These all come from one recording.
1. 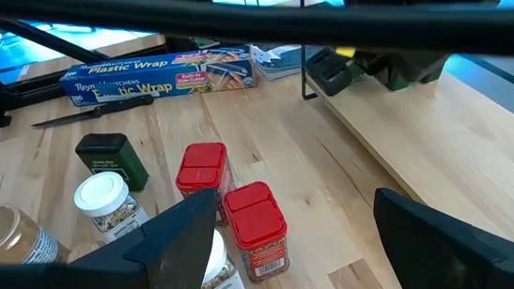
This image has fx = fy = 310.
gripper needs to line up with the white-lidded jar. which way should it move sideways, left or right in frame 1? left
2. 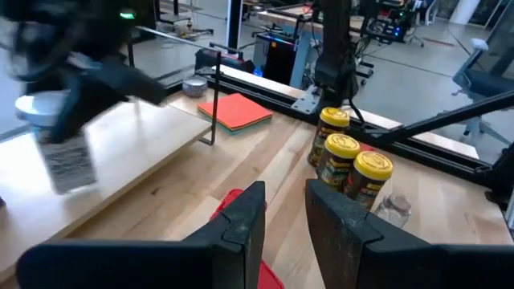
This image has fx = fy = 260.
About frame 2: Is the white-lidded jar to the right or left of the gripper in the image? left
